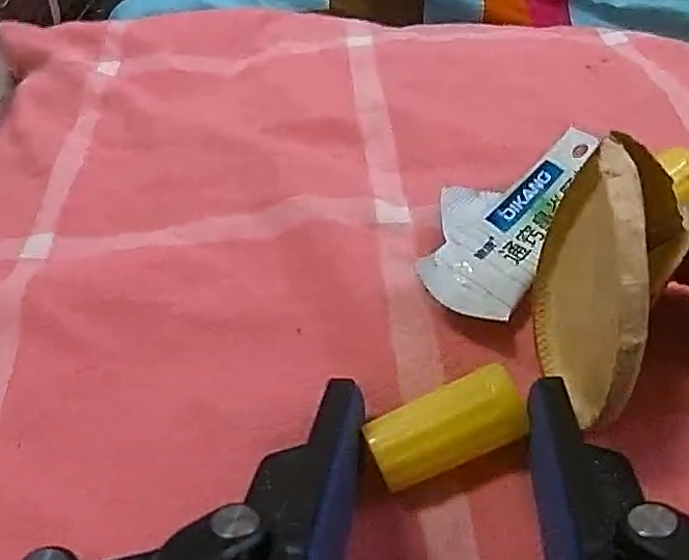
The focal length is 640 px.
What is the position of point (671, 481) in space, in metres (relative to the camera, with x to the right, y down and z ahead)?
(0.062, 0.040, 0.107)

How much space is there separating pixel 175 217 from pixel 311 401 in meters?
0.073

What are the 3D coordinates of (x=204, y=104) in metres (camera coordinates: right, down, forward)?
(-0.050, -0.060, 0.213)

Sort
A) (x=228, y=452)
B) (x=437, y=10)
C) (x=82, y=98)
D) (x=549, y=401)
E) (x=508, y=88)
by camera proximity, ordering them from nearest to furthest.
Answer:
(x=549, y=401), (x=228, y=452), (x=508, y=88), (x=82, y=98), (x=437, y=10)

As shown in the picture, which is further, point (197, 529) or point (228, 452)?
point (228, 452)

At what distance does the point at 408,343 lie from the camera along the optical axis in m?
0.138

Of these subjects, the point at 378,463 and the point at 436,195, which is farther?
the point at 436,195

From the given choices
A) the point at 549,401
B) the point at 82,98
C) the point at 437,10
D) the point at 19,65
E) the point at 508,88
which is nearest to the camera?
the point at 549,401

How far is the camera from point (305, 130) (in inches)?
7.73

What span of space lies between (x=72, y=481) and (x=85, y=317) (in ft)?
0.147

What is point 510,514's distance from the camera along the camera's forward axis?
10.9cm

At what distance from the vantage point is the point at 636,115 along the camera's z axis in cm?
18.7

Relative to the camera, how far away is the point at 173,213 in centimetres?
17.5

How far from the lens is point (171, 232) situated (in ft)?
0.557

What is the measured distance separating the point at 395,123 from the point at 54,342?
118 millimetres

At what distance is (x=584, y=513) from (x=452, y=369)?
5.6cm

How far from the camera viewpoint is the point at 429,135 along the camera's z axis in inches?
7.42

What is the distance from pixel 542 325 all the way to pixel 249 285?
0.069 meters

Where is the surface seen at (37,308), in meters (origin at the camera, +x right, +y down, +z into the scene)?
(-0.082, 0.008, 0.156)

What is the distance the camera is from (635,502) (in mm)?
79

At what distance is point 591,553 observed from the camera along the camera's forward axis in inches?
2.80

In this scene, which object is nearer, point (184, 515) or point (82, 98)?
point (184, 515)

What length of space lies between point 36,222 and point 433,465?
13.9 centimetres
